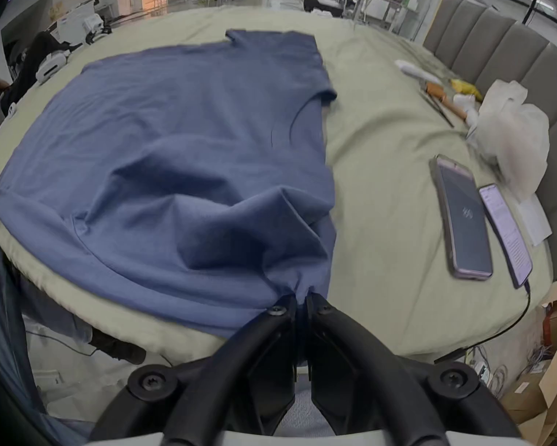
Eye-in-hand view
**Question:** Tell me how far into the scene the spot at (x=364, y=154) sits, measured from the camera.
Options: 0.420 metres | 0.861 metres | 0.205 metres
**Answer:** 0.205 metres

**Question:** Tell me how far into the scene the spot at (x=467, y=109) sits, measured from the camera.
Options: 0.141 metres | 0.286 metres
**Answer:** 0.286 metres

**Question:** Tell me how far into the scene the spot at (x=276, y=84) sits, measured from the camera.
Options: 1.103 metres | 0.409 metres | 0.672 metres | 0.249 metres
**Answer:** 0.249 metres

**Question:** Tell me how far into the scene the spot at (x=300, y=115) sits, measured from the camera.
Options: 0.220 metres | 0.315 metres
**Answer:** 0.220 metres

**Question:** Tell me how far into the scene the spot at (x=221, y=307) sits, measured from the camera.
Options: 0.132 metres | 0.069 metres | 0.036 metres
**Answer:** 0.132 metres

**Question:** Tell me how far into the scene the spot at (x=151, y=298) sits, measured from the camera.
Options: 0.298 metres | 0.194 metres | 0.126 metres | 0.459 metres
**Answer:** 0.126 metres

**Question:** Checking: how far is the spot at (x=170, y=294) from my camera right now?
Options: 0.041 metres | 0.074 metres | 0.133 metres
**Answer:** 0.133 metres

